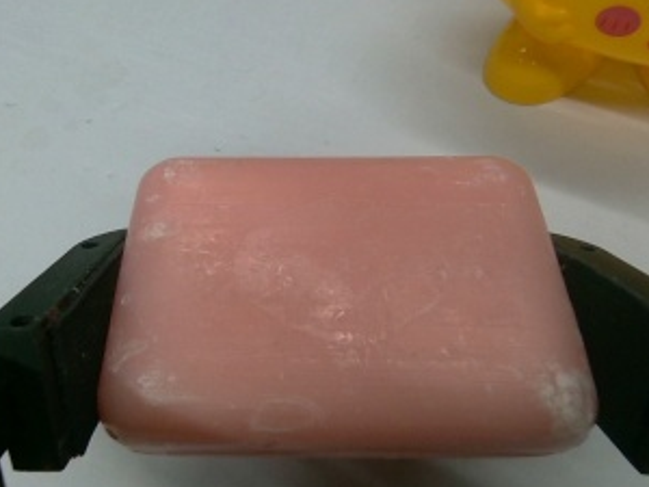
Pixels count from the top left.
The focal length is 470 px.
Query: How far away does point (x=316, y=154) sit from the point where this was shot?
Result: 15.9 cm
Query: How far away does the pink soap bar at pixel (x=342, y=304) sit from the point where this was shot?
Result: 7.3 cm
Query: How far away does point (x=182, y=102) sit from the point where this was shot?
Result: 17.3 cm
